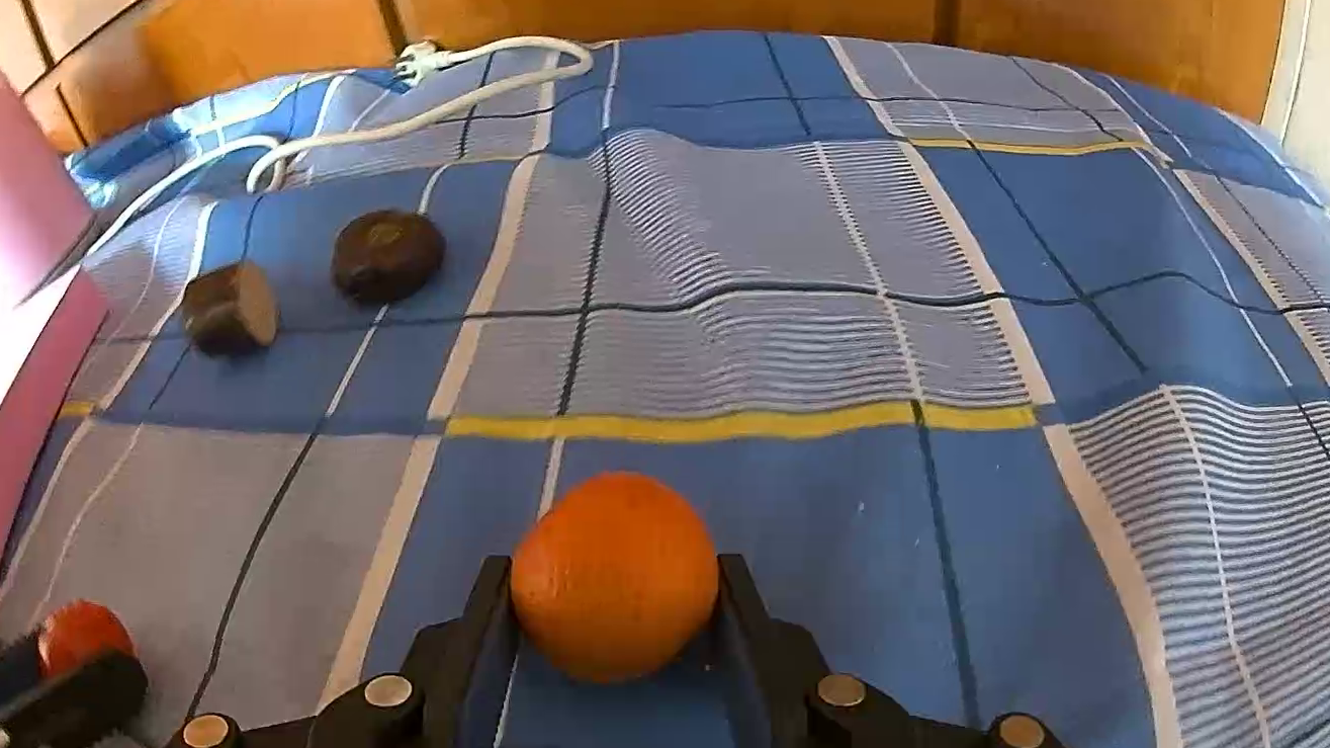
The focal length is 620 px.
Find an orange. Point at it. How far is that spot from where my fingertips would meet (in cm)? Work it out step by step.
Where the fingertips would meet: pixel (616, 578), depth ≈ 12.9 cm
Orange: pixel (614, 575), depth ≈ 9.6 cm
Ahead = object depth - fingertip depth = 9.6 - 12.9 = -3.3 cm
Right of the fingertips ≈ -0.1 cm
Down from the fingertips ≈ -1.0 cm
Total distance = sqrt(ahead^2 + right^2 + down^2) = sqrt((-3.3)^2 + (-0.1)^2 + (-1.0)^2) = 3.4 cm
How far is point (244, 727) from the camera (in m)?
0.110
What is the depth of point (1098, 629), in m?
0.093
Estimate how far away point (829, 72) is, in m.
0.284
